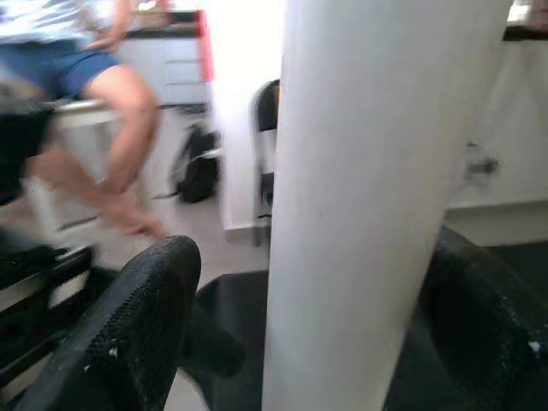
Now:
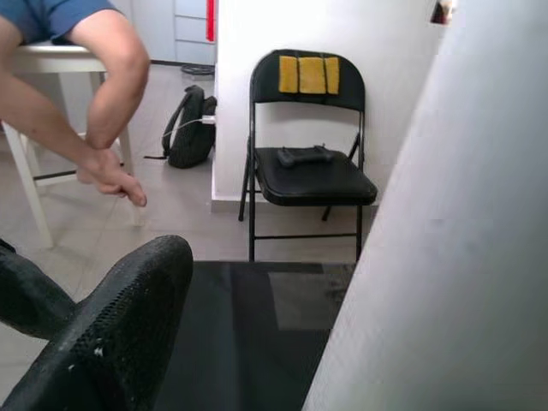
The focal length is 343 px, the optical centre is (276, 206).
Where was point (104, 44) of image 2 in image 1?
[117, 96]
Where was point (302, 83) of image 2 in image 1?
hidden
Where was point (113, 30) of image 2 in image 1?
[124, 83]
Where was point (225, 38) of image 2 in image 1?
[222, 74]
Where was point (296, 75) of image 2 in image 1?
hidden
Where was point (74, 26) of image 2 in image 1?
[89, 85]
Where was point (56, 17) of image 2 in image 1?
[73, 77]
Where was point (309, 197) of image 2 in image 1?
hidden
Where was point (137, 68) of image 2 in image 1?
[148, 113]
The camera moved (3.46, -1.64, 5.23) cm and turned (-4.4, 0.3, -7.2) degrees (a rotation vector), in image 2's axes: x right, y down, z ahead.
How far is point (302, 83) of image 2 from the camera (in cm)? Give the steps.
In image 1: hidden, so can't triangulate
Depth ≈ 100.1 cm
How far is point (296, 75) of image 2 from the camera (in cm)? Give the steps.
In image 1: hidden, so can't triangulate
Depth ≈ 98.8 cm
